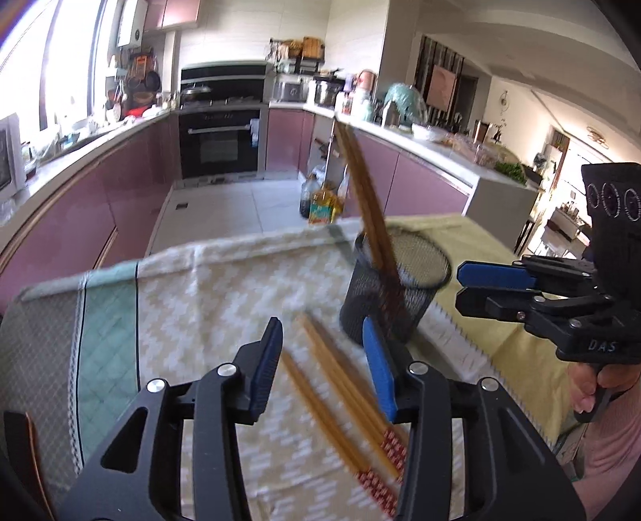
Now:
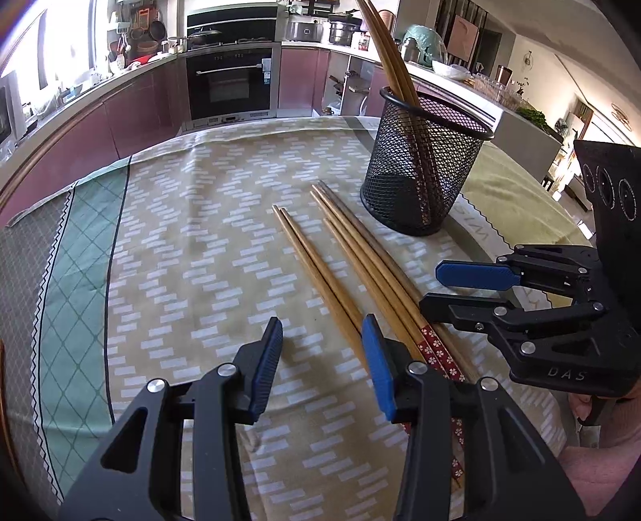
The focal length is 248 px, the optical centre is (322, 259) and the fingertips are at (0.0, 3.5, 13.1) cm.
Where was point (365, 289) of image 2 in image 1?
[343, 405]
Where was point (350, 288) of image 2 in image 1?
[331, 406]
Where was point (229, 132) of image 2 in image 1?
[224, 250]
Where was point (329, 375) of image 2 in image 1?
[318, 465]
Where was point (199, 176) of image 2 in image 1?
[203, 301]
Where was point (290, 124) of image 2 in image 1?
[277, 240]
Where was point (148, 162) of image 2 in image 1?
[153, 277]
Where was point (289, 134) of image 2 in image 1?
[277, 254]
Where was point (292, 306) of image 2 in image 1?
[289, 420]
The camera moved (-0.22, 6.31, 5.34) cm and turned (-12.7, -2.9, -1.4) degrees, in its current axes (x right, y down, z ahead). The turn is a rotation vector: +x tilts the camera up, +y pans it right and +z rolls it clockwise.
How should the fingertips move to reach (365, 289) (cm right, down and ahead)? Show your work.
Match in image 1: (343, 405)
Lens distortion: too large to triangulate
Depth by eye ≈ 15.3 cm
Right of the camera = (x − centre x) × depth ÷ focal length = (365 − 322) × 15.3 ÷ 248 = 2.7 cm
Down from the camera = (y − centre y) × depth ÷ focal length = (289 − 259) × 15.3 ÷ 248 = 1.9 cm
From the fingertips = (right, down, depth) − fingertips = (2.7, 1.9, 15.3) − (0.0, 3.5, 13.1) = (2.7, -1.6, 2.2) cm
Would the fingertips close on that exact spot? no
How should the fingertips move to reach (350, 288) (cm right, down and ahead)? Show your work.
Match in image 1: (331, 406)
Lens distortion: too large to triangulate
Depth by eye ≈ 15.2 cm
Right of the camera = (x − centre x) × depth ÷ focal length = (350 − 322) × 15.2 ÷ 248 = 1.7 cm
Down from the camera = (y − centre y) × depth ÷ focal length = (288 − 259) × 15.2 ÷ 248 = 1.8 cm
From the fingertips = (right, down, depth) − fingertips = (1.7, 1.8, 15.2) − (0.0, 3.5, 13.1) = (1.7, -1.7, 2.1) cm
Would the fingertips close on that exact spot? no
